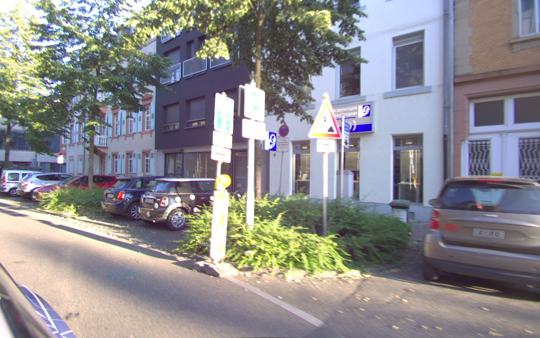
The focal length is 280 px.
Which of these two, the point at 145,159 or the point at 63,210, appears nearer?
the point at 63,210

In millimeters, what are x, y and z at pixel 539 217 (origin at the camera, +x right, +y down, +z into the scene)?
(3303, 585, 3387)

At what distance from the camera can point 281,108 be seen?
747 centimetres

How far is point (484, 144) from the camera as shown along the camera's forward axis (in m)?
8.56

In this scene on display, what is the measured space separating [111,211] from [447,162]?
10.7 metres

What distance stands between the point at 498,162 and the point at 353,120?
453 cm

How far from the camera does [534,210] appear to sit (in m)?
3.41

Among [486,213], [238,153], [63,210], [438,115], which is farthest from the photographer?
[238,153]

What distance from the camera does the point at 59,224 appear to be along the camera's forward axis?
8.74 m

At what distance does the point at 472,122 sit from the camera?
28.6 feet

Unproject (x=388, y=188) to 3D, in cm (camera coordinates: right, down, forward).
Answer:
(435, 70, 996)

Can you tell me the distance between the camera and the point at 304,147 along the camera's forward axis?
12.6m

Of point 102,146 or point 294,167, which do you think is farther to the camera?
point 102,146

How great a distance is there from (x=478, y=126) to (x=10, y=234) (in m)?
13.4

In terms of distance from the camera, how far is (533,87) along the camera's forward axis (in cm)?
773

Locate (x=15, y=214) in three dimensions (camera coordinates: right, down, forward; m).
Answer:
(-9.59, 1.74, 10.75)

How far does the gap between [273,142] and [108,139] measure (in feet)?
60.0

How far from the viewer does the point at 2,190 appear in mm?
18380

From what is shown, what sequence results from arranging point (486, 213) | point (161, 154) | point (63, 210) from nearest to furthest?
point (486, 213)
point (63, 210)
point (161, 154)

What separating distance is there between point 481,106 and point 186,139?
14.1 m

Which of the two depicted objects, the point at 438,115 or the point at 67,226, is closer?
the point at 67,226

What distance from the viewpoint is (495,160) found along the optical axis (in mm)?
8373

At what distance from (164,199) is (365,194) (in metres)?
6.98
